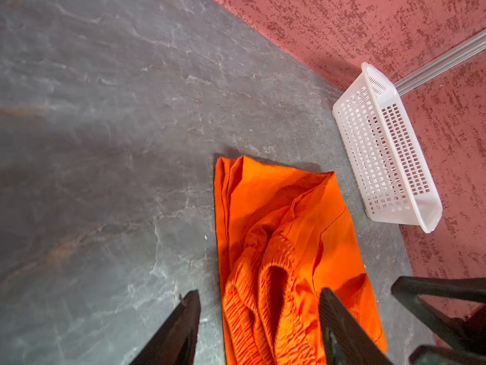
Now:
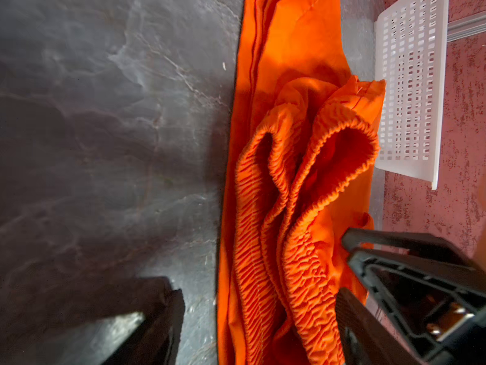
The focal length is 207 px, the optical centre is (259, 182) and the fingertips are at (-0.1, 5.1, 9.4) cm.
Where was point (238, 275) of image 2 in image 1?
out of view
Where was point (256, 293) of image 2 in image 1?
out of view
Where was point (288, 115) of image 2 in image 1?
[244, 264]
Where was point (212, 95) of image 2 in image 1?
[201, 257]
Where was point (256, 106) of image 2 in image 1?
[232, 252]
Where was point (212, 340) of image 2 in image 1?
out of view
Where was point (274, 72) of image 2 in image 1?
[240, 224]
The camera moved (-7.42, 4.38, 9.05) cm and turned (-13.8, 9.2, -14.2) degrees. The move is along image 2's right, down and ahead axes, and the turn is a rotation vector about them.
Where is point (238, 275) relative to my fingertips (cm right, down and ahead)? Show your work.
Same point in image 1: out of view, so can't triangulate
Estimated depth ≈ 11.5 cm
Right of the camera ≈ -1.2 cm
Down from the camera ≈ 4.9 cm
Offset = (right, down, depth) - fingertips = (-1.2, 4.9, 11.5) - (-0.1, 5.1, 9.4) = (-1.1, -0.2, 2.1) cm
Between the fingers? no
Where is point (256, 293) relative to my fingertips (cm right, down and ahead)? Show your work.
Same point in image 1: out of view, so can't triangulate
Estimated depth ≈ 12.1 cm
Right of the camera ≈ -0.2 cm
Down from the camera ≈ 6.1 cm
Offset = (right, down, depth) - fingertips = (-0.2, 6.1, 12.1) - (-0.1, 5.1, 9.4) = (-0.1, 1.0, 2.7) cm
Between the fingers? no
